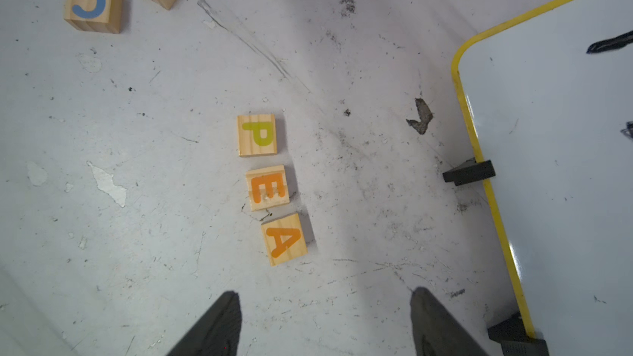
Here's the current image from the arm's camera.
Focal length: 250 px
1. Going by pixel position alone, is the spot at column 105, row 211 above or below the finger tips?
Above.
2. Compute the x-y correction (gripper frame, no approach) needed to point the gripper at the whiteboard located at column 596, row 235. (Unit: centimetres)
Right: 20.1 centimeters; down: 4.4 centimeters.
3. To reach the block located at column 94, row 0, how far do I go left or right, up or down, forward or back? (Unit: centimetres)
Left: 17.3 centimeters; up: 10.1 centimeters; forward: 15.4 centimeters.
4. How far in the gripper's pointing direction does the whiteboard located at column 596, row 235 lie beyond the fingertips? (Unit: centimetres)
~8.4 centimeters.
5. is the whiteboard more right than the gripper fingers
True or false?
True.
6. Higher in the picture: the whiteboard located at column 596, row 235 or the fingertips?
The whiteboard located at column 596, row 235.
